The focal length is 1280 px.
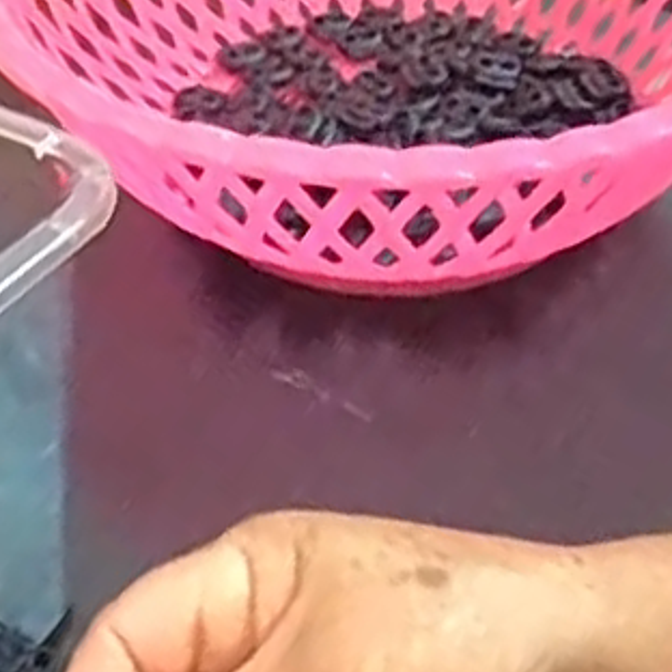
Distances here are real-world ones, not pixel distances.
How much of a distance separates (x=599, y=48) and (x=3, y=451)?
345mm

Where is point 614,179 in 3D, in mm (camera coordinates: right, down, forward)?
(82, -46, 371)

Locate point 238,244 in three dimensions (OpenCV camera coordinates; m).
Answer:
(-0.032, -0.030, 0.421)

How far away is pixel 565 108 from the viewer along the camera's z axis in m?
0.50

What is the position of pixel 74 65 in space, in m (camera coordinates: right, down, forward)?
(-0.102, -0.105, 0.497)

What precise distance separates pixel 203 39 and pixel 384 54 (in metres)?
0.08

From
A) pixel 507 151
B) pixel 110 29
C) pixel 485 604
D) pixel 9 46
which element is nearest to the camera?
pixel 485 604

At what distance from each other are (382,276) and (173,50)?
180 millimetres

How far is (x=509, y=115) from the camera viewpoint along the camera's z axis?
0.50 metres

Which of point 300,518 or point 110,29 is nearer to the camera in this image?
point 300,518

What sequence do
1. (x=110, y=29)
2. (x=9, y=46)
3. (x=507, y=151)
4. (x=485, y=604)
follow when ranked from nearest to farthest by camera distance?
(x=485, y=604) < (x=507, y=151) < (x=9, y=46) < (x=110, y=29)

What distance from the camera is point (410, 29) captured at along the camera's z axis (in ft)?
1.82

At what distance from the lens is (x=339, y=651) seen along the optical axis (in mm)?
258

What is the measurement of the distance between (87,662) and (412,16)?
0.38 m

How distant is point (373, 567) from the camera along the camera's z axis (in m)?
0.27

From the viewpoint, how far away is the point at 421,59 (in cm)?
53.6

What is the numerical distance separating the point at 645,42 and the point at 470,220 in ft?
0.62

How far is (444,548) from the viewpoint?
0.900 feet

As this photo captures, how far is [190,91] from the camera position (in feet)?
1.72

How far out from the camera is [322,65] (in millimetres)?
541

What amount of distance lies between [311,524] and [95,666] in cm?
5.2

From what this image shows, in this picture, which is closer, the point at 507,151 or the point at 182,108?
the point at 507,151

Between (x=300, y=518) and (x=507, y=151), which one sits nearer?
(x=300, y=518)
